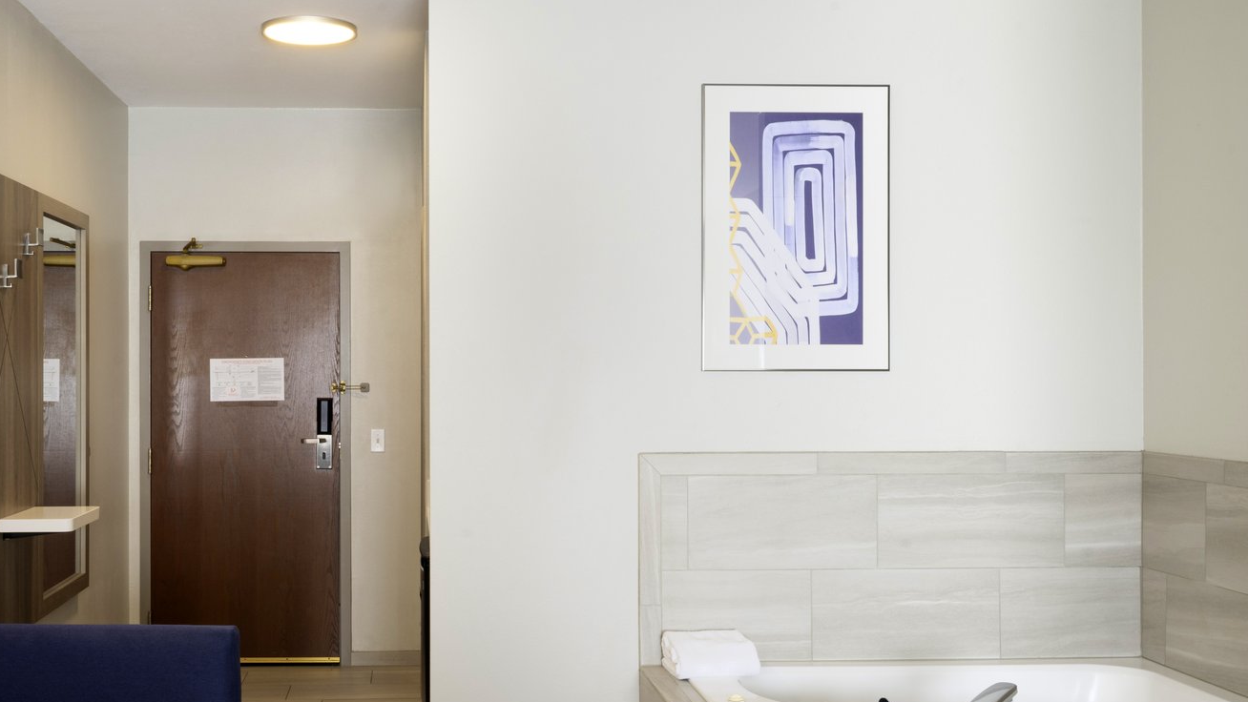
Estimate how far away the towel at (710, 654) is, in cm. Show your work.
Endpoints: (662, 656), (758, 653)
Actual size ≈ 29.2 cm
Size in the image = √((758 − 662)² + (656 − 653)²) = 96 px
Focal length ≈ 1300 px
Distance = focal length × actual size ÷ size in the image = 1300 × 29.2 ÷ 96 = 395.4 cm
